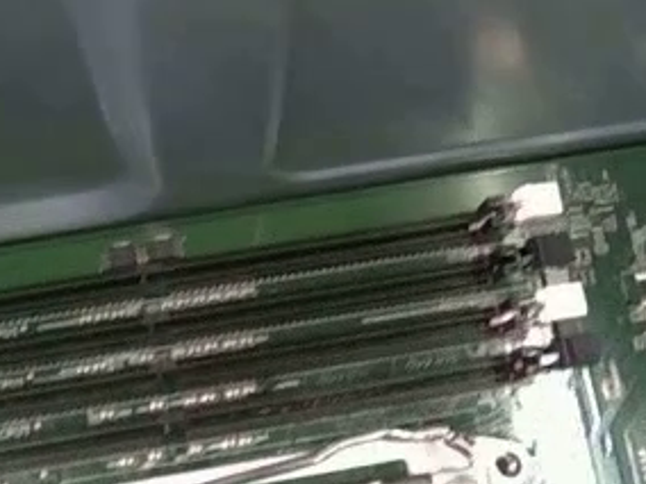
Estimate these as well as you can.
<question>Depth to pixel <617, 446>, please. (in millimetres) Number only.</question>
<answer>188</answer>
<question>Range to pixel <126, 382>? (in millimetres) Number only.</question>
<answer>179</answer>
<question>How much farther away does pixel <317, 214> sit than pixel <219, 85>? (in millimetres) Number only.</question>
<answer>52</answer>
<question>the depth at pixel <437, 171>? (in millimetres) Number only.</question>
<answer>196</answer>
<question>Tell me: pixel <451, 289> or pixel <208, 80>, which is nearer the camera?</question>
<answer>pixel <208, 80></answer>
